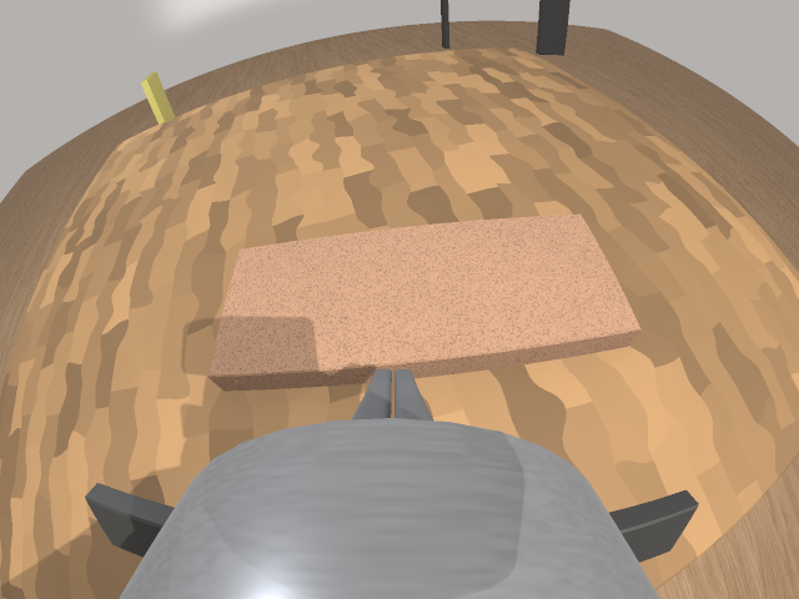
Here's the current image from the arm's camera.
How far is the box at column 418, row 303 laterally from where the fingertips are? right by 1.3 cm
How far is the spot at column 692, row 361 laterally from where the fingertips are? right by 18.5 cm
How far is the spot at column 495, row 102 laterally from where the fingertips are? right by 12.1 cm
How far is the spot at column 775, row 351 laterally from where the fingertips are? right by 28.2 cm
How big a vertical shift, in the tool frame, aims the gripper at the box? up by 1.0 cm
how much further does the gripper need to advance to be level with the box approx. 6.5 cm
What's the remaining forward stroke to the spot at column 775, row 351? approx. 2.6 cm
Distance of the spot at column 495, row 102 from the lens? approx. 38.4 cm
